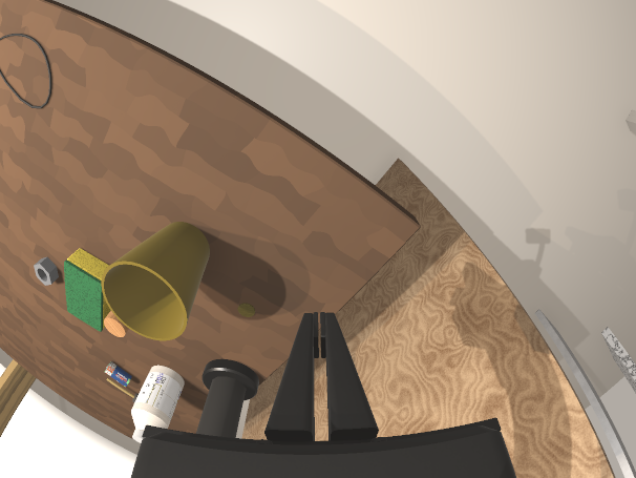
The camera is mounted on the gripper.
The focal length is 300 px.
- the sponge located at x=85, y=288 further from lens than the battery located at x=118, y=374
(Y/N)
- N.
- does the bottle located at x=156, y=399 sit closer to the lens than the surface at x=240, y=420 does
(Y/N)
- Y.
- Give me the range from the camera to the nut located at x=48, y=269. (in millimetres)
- Somewhere near 330 mm.
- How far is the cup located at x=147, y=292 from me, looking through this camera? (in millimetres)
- The camera is 282 mm from the cup located at x=147, y=292.
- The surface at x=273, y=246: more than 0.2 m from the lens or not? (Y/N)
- Y.
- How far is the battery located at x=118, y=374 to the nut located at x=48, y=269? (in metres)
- Around 0.23 m, point to point.
